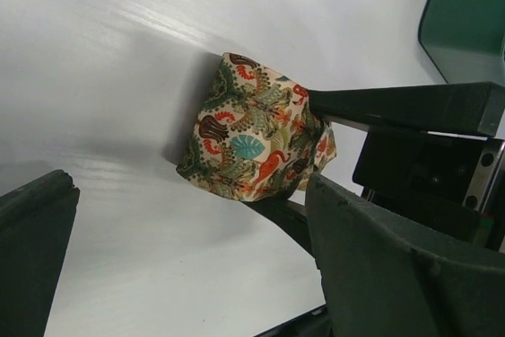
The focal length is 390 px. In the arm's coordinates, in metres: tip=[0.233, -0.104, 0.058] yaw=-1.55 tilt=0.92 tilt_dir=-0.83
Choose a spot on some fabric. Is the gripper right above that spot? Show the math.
Fabric: at (260, 144)
Going straight down, the gripper lands at: (113, 143)
Offset right in the image ≈ 0.056 m
Offset up in the image ≈ -0.004 m
Image right, in the arm's axes = (cos(yaw), sin(yaw)) = (cos(-1.55), sin(-1.55)) = (0.021, -1.000)
Image up, in the arm's axes = (-sin(yaw), cos(yaw)) = (1.000, 0.021)
Move = offset right · image right + offset up · image up = 0.056 · (0.021, -1.000) + (-0.004) · (1.000, 0.021) = (-0.003, -0.056) m
New position = tip + move = (0.233, -0.104) + (-0.003, -0.056) = (0.230, -0.160) m
Length of the move = √((-0.003)² + (-0.056)²) = 0.056 m
Lined up (within 0.02 m)? 0.056 ≥ 0.02, so no
